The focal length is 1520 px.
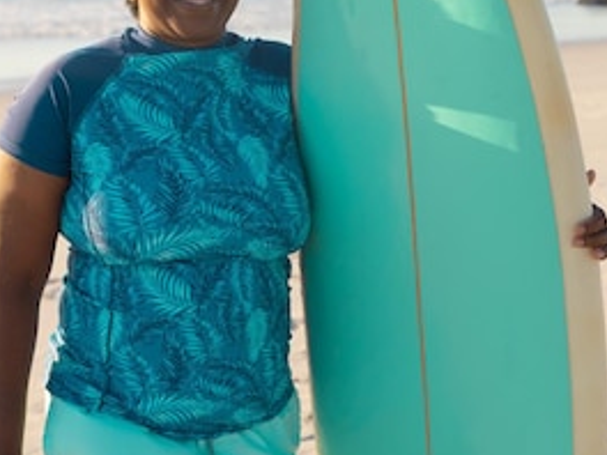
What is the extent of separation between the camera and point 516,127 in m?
2.27

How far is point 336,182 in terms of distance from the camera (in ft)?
7.63

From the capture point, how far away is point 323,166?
7.56 ft

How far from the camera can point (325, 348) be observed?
98.1 inches

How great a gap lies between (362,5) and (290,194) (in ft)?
1.50

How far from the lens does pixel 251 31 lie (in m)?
12.2

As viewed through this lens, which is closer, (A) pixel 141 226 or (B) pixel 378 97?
(A) pixel 141 226

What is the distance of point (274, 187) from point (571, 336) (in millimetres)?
530

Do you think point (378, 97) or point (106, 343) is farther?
point (378, 97)

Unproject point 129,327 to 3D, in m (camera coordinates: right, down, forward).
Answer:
(-0.22, 0.13, 1.99)

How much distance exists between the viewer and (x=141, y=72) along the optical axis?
79.5 inches

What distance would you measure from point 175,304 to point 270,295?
0.15 metres

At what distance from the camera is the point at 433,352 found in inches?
93.0

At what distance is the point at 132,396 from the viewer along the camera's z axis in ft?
6.51

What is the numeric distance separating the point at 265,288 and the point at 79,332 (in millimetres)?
249

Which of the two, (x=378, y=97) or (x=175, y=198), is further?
(x=378, y=97)

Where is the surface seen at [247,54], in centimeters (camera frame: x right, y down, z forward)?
(-8, -24, 214)

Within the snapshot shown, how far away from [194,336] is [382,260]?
0.47 m

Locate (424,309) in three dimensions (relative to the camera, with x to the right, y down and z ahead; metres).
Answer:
(0.19, 0.13, 2.36)

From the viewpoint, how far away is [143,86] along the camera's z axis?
2.01 metres

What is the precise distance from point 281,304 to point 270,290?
0.05 m
